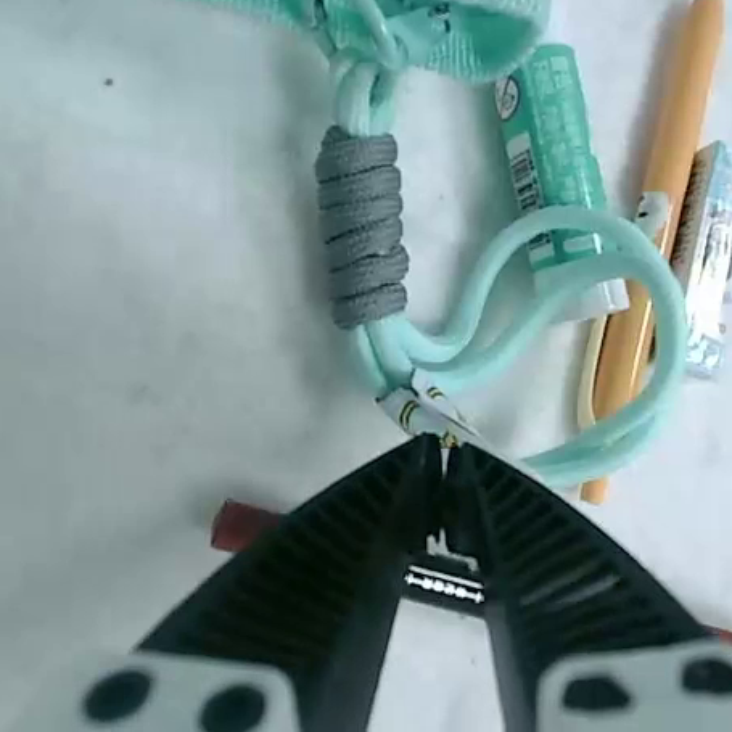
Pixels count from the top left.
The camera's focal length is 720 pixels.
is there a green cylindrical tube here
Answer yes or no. yes
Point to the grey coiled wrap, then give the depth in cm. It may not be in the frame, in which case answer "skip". [364, 224], 12.7 centimeters
